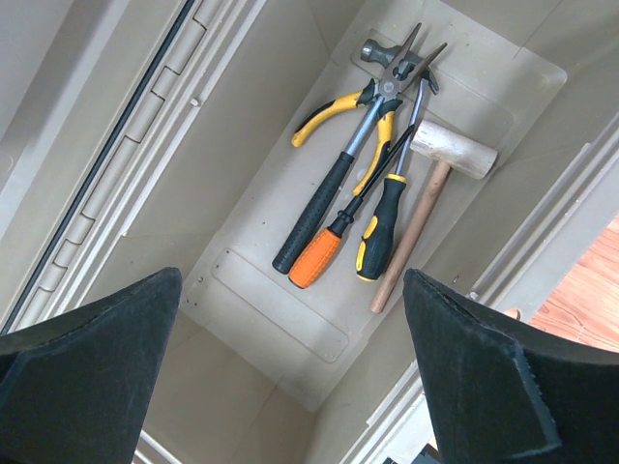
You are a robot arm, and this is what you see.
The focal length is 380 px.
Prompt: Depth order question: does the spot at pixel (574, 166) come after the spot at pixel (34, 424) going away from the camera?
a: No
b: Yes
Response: b: Yes

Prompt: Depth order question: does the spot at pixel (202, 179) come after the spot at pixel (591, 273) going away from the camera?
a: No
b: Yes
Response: a: No

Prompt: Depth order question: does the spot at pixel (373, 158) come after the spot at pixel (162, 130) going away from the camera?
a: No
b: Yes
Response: b: Yes

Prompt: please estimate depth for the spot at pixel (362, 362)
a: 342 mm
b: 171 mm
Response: a: 342 mm

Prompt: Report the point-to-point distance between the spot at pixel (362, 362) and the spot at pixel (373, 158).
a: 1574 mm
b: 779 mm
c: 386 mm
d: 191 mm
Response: d: 191 mm

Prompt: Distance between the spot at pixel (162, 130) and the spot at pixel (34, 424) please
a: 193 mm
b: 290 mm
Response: a: 193 mm

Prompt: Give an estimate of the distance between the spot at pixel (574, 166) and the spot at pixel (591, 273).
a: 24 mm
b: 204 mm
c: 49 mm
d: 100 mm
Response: b: 204 mm

